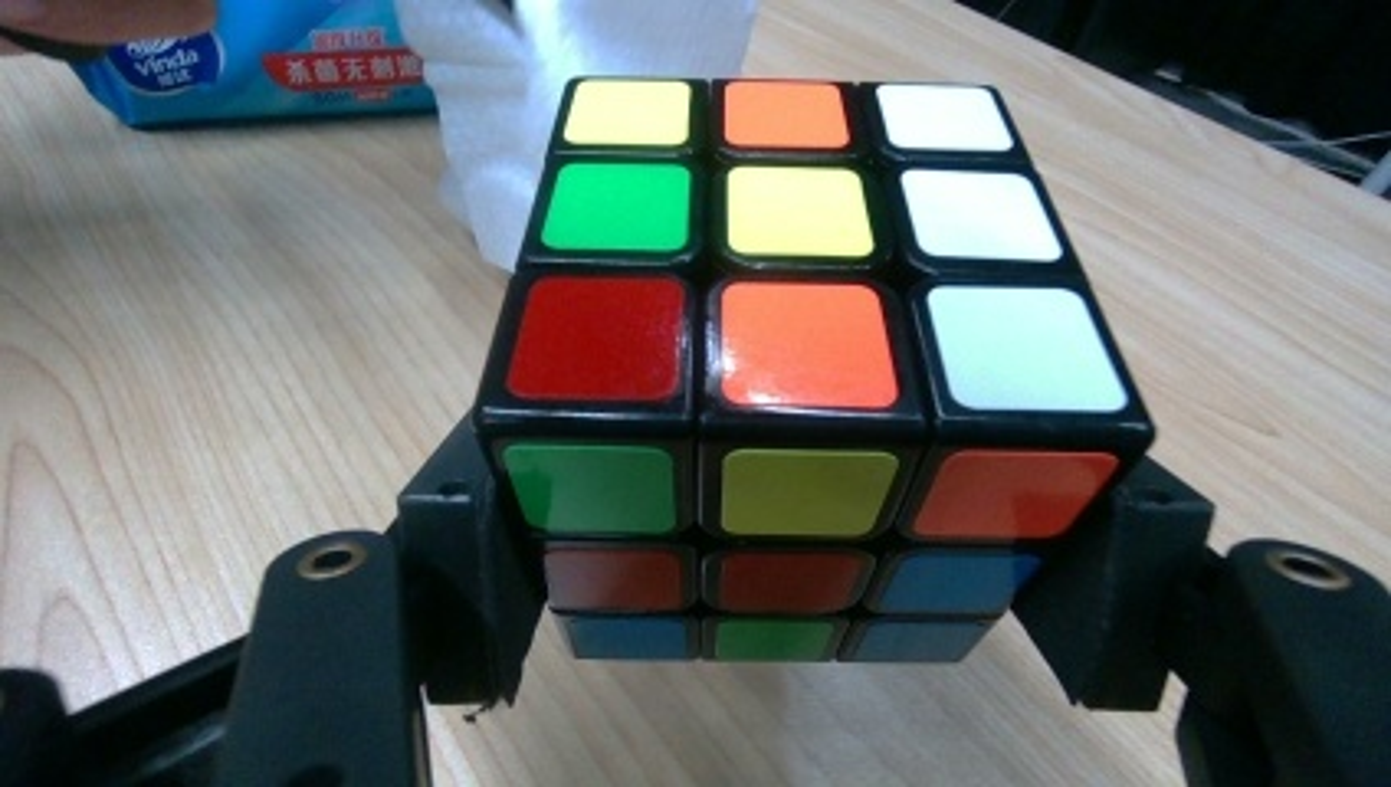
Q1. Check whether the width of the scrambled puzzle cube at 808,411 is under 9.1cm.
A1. Yes

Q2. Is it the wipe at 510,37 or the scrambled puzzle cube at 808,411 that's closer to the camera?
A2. scrambled puzzle cube

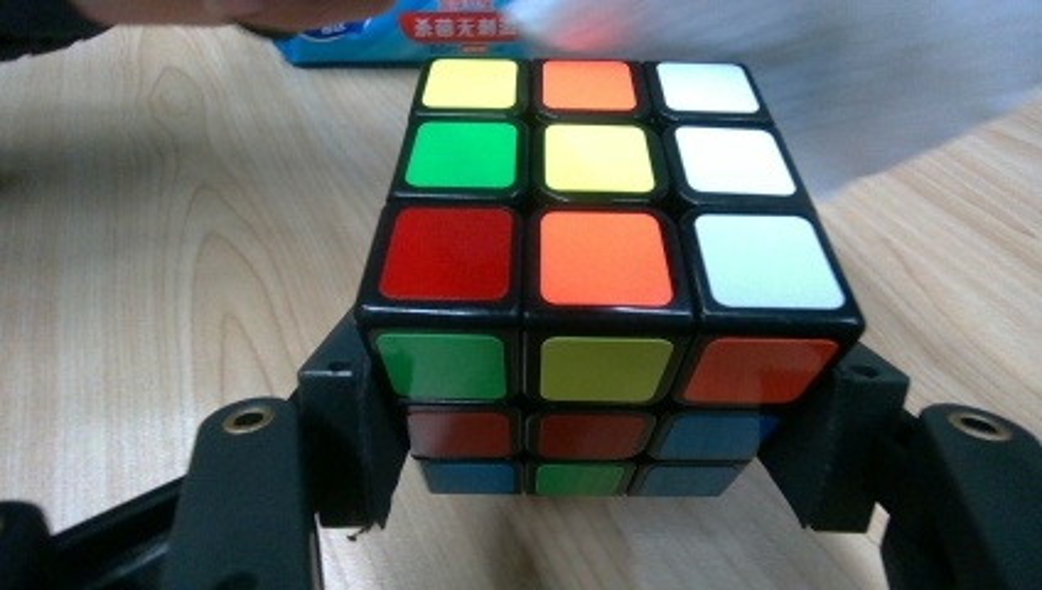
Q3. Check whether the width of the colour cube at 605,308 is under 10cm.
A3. Yes

